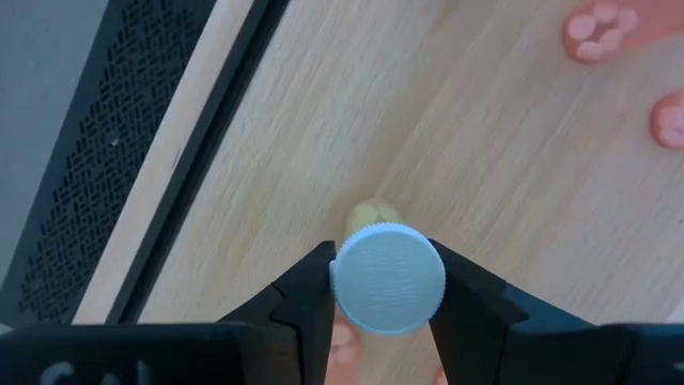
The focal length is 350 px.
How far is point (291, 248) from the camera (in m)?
0.14
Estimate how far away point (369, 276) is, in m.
0.08
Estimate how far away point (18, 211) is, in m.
0.49
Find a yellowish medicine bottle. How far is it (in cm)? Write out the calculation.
Pixel: (388, 280)
Opposite edges: (345, 240), (429, 316)
Span in the image = √((429 − 345)² + (316 − 240)²) = 113 px
Physical span ≈ 2.5 cm
Depth = focal length × physical span ÷ span in the image = 350 × 2.5 ÷ 113 = 7.7 cm
